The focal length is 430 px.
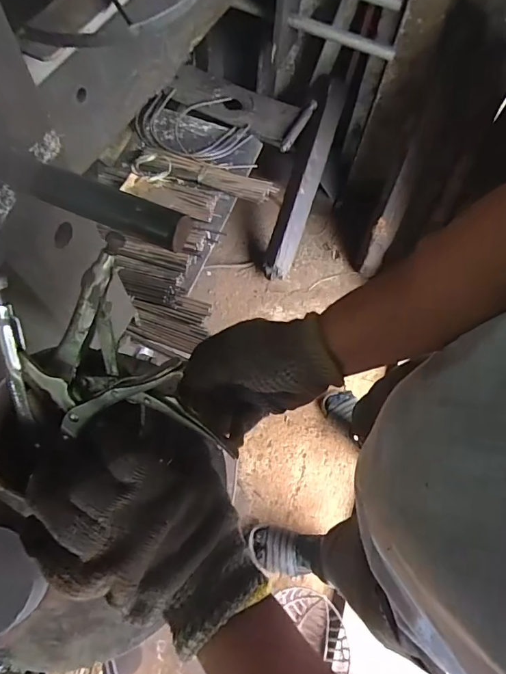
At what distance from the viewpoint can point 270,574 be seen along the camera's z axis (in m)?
1.082

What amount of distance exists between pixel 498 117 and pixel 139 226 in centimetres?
118.4

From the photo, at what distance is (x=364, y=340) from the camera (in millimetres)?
344

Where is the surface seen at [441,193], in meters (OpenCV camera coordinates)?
(0.559, -0.426, 1.264)

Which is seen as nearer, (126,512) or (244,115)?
(126,512)

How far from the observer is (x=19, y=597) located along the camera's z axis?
0.985 ft

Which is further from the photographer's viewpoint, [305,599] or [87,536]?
[305,599]

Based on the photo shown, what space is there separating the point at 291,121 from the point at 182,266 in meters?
0.548

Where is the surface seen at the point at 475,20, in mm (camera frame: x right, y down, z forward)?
(510, -725, 974)

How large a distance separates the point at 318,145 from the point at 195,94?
36.7cm

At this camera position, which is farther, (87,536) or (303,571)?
(303,571)

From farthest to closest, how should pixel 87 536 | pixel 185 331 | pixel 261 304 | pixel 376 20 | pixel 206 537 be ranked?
pixel 261 304, pixel 376 20, pixel 185 331, pixel 206 537, pixel 87 536

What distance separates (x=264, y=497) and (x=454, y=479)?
994 mm

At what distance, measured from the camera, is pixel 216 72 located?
1.155m

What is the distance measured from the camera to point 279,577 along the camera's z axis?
3.541ft

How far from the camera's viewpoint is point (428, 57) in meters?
1.069

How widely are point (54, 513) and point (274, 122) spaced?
1.127m

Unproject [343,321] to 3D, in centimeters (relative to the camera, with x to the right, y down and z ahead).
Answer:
(7.4, -1.3, 34.6)

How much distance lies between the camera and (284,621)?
11.14 inches

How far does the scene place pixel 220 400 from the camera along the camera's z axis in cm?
38.1

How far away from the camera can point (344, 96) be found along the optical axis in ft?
4.025

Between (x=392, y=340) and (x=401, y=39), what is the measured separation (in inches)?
41.36

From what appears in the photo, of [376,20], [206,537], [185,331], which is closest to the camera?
[206,537]
